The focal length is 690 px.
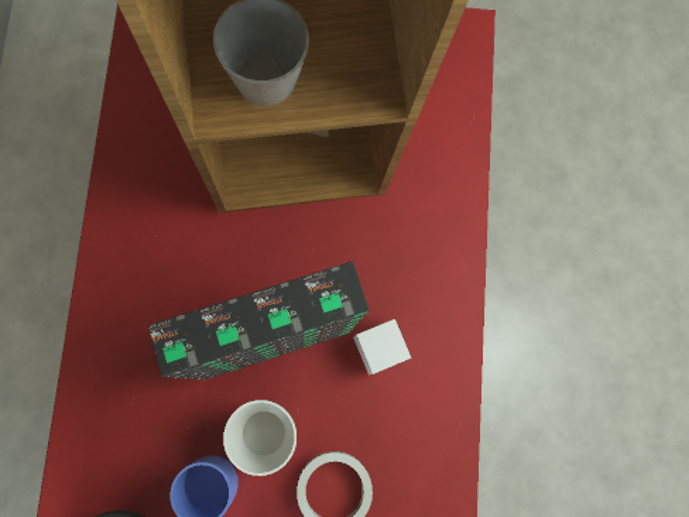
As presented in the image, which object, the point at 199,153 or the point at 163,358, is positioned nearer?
the point at 163,358

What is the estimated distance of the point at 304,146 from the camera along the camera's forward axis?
1000 mm

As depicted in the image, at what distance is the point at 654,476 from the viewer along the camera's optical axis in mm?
1600

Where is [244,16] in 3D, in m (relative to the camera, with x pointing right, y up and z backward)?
(-0.095, 0.230, -0.654)

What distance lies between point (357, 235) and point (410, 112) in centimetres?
32.0

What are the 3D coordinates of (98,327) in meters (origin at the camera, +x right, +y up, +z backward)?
(-0.337, -0.094, -0.947)

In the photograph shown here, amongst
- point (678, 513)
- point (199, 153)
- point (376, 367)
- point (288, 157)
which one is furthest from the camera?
point (678, 513)

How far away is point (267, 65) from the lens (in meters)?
0.71

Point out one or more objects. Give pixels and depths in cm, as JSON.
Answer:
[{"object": "box", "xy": [260, 325], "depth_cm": 65.4}, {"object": "cup", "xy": [261, 47], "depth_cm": 70.5}]

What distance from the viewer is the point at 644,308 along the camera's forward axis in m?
1.67

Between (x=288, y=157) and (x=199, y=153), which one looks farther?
(x=288, y=157)

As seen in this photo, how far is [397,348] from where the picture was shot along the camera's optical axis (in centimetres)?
91.2

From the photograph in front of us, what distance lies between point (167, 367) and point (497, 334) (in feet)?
3.70

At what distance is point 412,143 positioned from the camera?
3.352 ft

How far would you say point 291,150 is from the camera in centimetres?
99.7

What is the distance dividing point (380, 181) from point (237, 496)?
461mm

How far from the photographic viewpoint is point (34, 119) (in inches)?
65.49

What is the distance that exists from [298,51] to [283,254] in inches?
14.55
